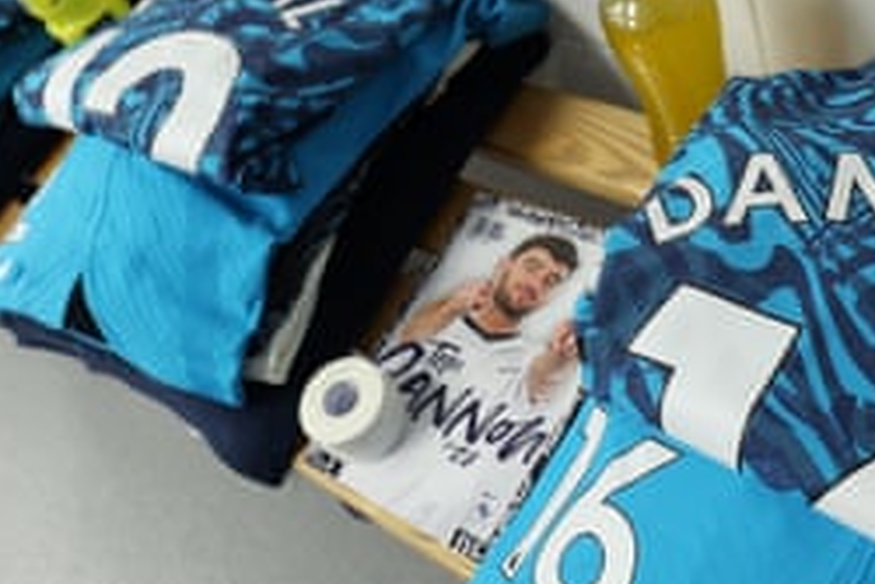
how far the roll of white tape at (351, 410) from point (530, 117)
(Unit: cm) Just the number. 27.1
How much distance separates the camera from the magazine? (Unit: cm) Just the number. 70.3
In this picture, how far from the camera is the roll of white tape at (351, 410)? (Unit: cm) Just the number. 67.7
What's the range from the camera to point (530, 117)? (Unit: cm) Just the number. 81.4
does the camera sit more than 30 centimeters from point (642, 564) Yep
